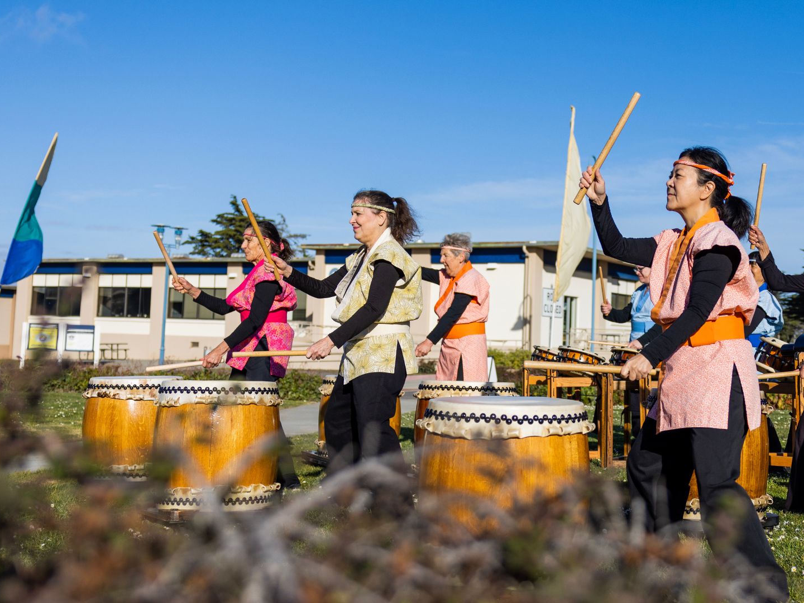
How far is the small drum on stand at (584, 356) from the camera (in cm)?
741.4
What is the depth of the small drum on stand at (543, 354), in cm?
793.4
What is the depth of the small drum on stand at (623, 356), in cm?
704.3
